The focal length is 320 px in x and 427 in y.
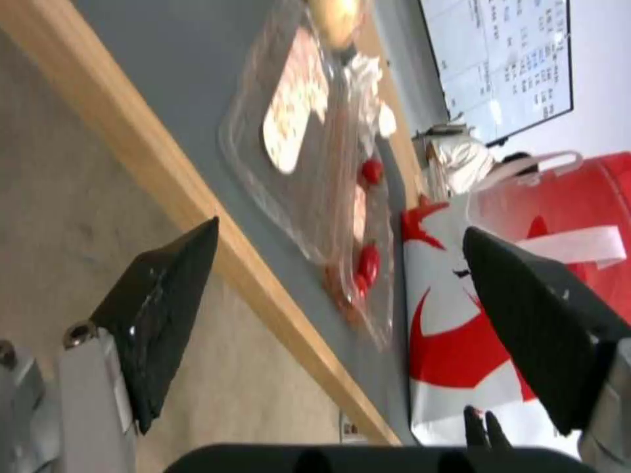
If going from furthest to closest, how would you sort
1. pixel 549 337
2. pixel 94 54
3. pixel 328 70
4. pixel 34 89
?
pixel 34 89 > pixel 328 70 > pixel 94 54 > pixel 549 337

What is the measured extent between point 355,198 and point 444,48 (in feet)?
9.44

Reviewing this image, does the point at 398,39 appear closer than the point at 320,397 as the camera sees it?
No

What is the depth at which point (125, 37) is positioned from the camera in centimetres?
14.2

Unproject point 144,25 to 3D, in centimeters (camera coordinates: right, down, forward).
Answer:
(-8.1, -7.6, 15.2)

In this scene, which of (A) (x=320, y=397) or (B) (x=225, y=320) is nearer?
(B) (x=225, y=320)

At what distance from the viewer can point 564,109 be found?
9.084ft

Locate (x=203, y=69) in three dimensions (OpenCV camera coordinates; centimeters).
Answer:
(-6.4, -7.2, 18.1)

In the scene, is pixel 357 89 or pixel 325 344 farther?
pixel 357 89

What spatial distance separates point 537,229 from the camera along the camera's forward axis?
0.36 m

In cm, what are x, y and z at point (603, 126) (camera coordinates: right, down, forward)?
(251.0, -72.5, 274.5)

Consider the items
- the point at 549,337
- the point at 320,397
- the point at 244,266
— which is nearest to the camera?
the point at 549,337

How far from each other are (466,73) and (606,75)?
3.410 ft

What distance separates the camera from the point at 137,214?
903 millimetres

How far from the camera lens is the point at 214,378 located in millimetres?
1020

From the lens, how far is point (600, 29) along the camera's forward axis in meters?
2.39

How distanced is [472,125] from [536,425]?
3229 mm

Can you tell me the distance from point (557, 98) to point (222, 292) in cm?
311.2

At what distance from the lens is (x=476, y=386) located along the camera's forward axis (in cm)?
35.9

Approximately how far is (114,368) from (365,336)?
265 millimetres

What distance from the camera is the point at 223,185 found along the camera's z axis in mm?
180

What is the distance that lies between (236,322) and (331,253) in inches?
38.74

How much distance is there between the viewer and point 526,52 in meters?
2.61
